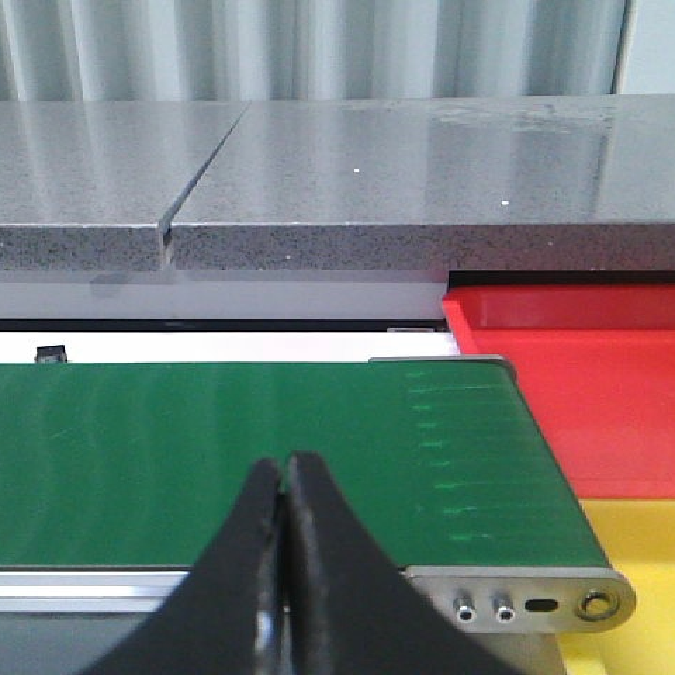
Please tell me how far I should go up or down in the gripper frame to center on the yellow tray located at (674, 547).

Move 14.5 cm down.

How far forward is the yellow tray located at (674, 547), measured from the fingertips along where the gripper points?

Something like 17.5 cm.

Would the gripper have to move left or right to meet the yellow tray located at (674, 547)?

The answer is right.

